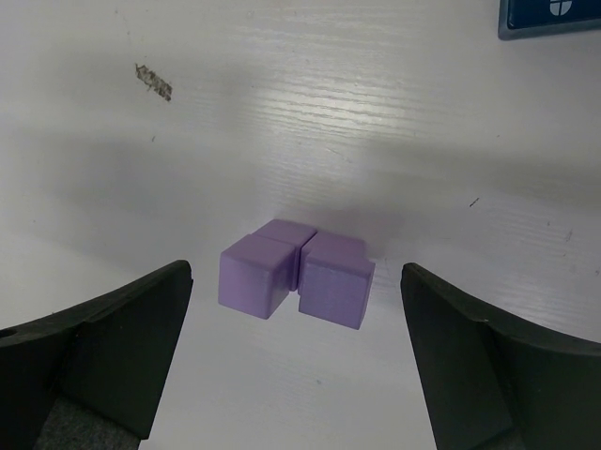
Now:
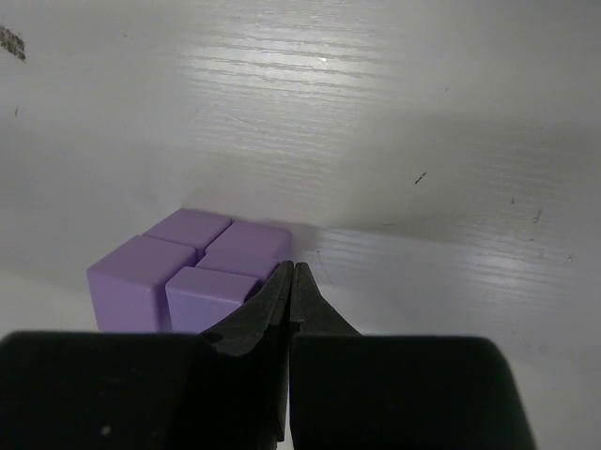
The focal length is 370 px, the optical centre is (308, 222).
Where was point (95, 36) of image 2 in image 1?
[228, 85]
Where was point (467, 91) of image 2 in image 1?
[513, 138]
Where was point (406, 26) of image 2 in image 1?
[468, 90]
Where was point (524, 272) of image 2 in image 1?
[558, 283]
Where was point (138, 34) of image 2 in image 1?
[262, 86]
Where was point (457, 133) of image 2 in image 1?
[505, 169]
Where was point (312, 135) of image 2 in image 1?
[389, 166]
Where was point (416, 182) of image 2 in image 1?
[470, 205]
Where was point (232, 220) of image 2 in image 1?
[316, 230]
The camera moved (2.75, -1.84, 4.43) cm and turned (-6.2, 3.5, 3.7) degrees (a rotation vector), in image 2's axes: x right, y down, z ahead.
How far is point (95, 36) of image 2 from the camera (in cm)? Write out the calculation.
Same point in image 1: (228, 85)
Lens distortion: small
Without the rotation = (228, 85) rotated by (6.2, -3.5, -3.7) degrees = (189, 41)
Shift in x = 189 - 95 = 94 px
Pixels from centre = 189 - 308 = -119 px
Depth = (focal length * move right - pixels from centre * move ahead) / shift = (370 * 2.75 - (-119) * 4.43) / 94 = (1017.5 - (-527.17)) / 94 = 1544.67 / 94 = 16.4 cm
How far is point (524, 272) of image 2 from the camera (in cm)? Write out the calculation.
Same point in image 1: (558, 283)
Lens distortion: small
Without the rotation = (558, 283) rotated by (6.2, -3.5, -3.7) degrees = (526, 226)
Shift in y = 226 - 272 = -46 px
Pixels from centre = 226 - 222 = 4 px
Depth = (focal length * move down - pixels from centre * move ahead) / shift = (370 * (-1.84) - 4 * 4.43) / (-46) = (-680.8 - 17.72) / (-46) = -698.52 / (-46) = 15.2 cm
